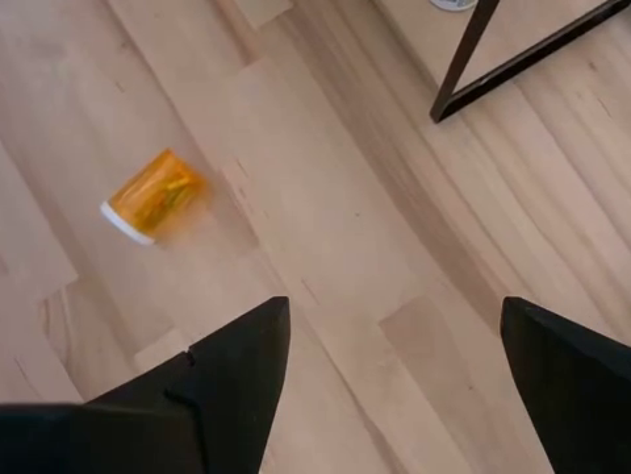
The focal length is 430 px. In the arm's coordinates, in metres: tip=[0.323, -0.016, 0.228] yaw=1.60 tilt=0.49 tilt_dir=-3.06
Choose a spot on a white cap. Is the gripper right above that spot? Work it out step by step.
White cap: pixel (108, 212)
Spot straight below the gripper: (382, 302)
Error right in the image ≈ -0.201 m
Error up in the image ≈ 0.064 m
Image right, in the arm's axes = (cos(yaw), sin(yaw)) = (cos(1.60), sin(1.60)) = (-0.029, 1.000)
Image up, in the arm's axes = (-sin(yaw), cos(yaw)) = (-1.000, -0.029)
Move = error right × image right + error up × image up = -0.201 × (-0.029, 1.000) + 0.064 × (-1.000, -0.029) = (-0.058, -0.203) m
New position = tip + move = (0.323, -0.016) + (-0.058, -0.203) = (0.265, -0.219) m
Length of the move = √((-0.058)² + (-0.203)²) = 0.211 m
Lined up (within 0.02 m)? 0.211 ≥ 0.02, so no
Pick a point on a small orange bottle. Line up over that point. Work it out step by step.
Small orange bottle: pixel (167, 184)
Spot straight below the gripper: (382, 302)
Error right in the image ≈ -0.165 m
Error up in the image ≈ 0.089 m
Image right, in the arm's axes = (cos(yaw), sin(yaw)) = (cos(1.60), sin(1.60)) = (-0.029, 1.000)
Image up, in the arm's axes = (-sin(yaw), cos(yaw)) = (-1.000, -0.029)
Move = error right × image right + error up × image up = -0.165 × (-0.029, 1.000) + 0.089 × (-1.000, -0.029) = (-0.084, -0.168) m
New position = tip + move = (0.323, -0.016) + (-0.084, -0.168) = (0.239, -0.184) m
Length of the move = √((-0.084)² + (-0.168)²) = 0.188 m
Lined up already (within 0.02 m)? 0.188 ≥ 0.02, so no
